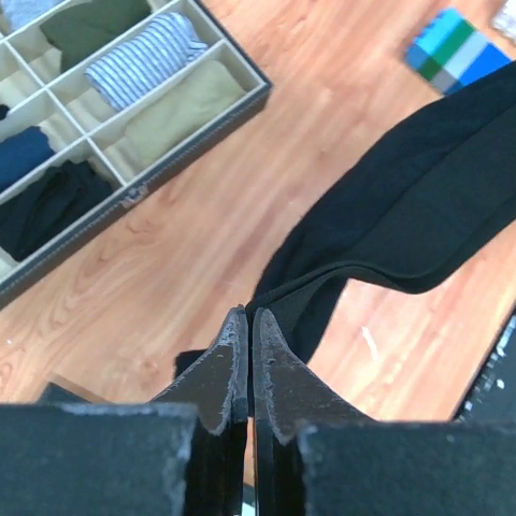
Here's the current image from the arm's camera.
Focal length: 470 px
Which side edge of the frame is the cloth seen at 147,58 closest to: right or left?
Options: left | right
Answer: left
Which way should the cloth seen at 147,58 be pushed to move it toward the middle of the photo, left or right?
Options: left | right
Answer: right
